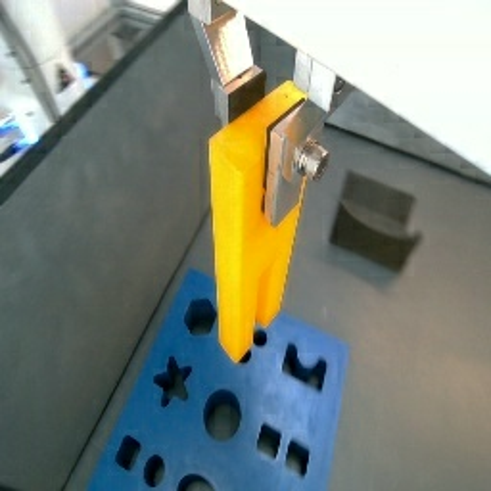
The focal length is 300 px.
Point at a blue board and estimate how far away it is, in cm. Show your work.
Location: (192, 419)
Endpoints: (139, 378), (329, 466)
Apparent size = sqrt((329 - 139)^2 + (466 - 378)^2) = 209 px
Real size ≈ 22.7 cm
Depth = focal length * real size / apparent size = 300 * 22.7 / 209 = 32.6 cm
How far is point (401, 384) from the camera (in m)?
0.404
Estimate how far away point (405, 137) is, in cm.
59.6
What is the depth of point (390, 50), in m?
0.067
